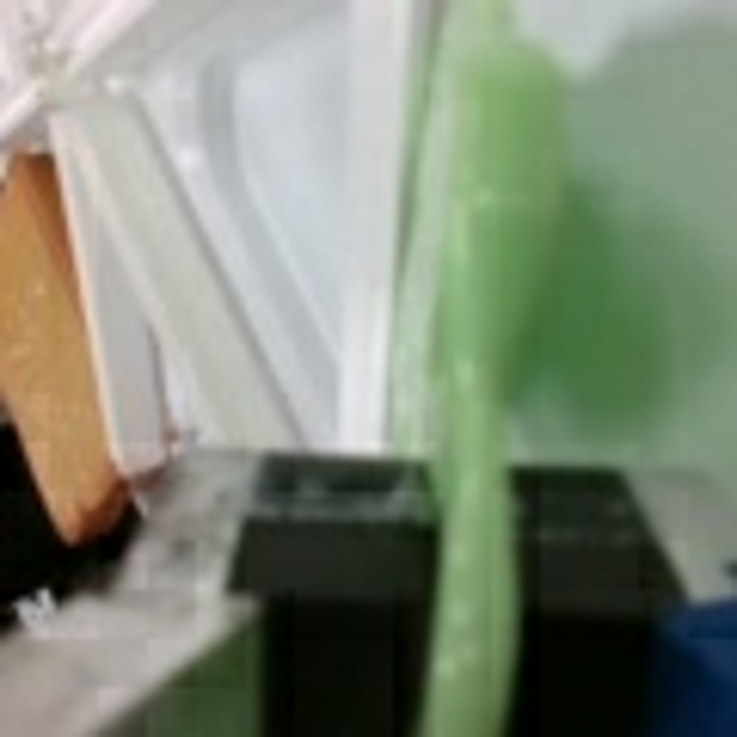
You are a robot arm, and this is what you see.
distance between the surface at column 89, row 297 and the surface at column 389, row 101: 4.1 in
the surface at column 150, row 218 distance to camera: 5.6 in
estimated depth of the surface at column 113, row 132: 5.7 in
